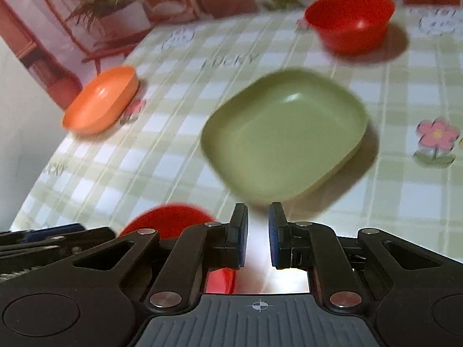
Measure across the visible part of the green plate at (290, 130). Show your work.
Physical size ≈ 14.9 cm
Opposite edges: (222, 180), (346, 89)
Apparent size = sqrt((346 - 222)^2 + (180 - 89)^2) = 154 px
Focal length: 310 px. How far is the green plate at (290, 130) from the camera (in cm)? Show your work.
Depth = focal length * physical size / apparent size = 310 * 14.9 / 154 = 30.0 cm
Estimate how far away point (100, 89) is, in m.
0.519
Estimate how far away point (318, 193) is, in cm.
26.4
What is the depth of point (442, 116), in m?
0.267
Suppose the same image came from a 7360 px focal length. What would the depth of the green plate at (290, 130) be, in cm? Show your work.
Depth = focal length * physical size / apparent size = 7360 * 14.9 / 154 = 712.1 cm
